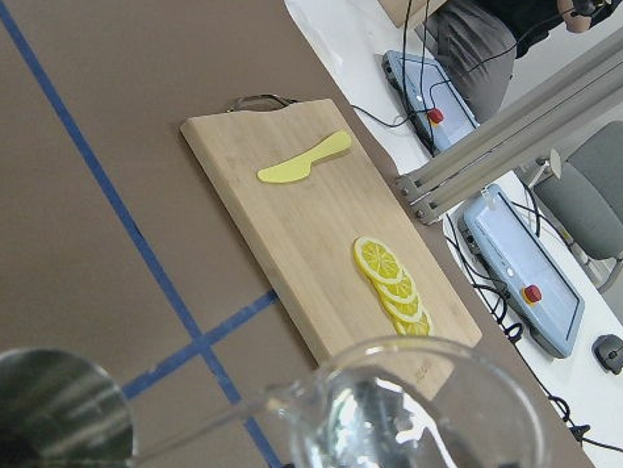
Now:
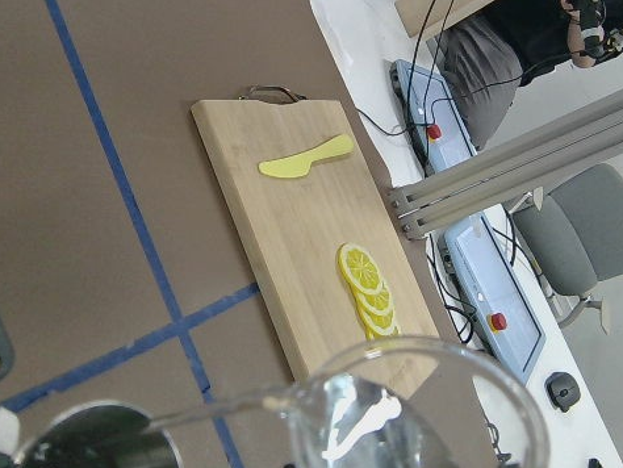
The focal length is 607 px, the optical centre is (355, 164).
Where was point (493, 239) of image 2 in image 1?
[514, 213]
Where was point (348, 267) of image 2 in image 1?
[365, 260]
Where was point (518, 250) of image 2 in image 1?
[543, 220]
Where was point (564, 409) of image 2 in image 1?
[616, 371]
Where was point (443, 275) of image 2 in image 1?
[468, 256]
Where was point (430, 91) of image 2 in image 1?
[425, 76]
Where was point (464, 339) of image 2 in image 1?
[499, 316]
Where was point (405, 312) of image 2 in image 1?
[431, 297]
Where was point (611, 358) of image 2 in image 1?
out of view
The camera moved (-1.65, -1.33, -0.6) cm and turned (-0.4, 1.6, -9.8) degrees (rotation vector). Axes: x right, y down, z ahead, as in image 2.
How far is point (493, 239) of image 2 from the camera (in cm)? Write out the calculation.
Match in image 1: (514, 213)
Lens distortion: small
Corrected for the turn = (514, 213) rotated by (0.4, -1.6, 9.8) degrees = (486, 233)
Shift in x = 486 - 493 = -7 px, too small to triangulate
Depth by eye ≈ 120.8 cm
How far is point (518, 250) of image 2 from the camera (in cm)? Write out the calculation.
Match in image 1: (543, 220)
Lens distortion: small
Corrected for the turn = (543, 220) rotated by (0.4, -1.6, 9.8) degrees = (513, 245)
Shift in x = 513 - 518 = -5 px, too small to triangulate
Depth by eye ≈ 137.6 cm
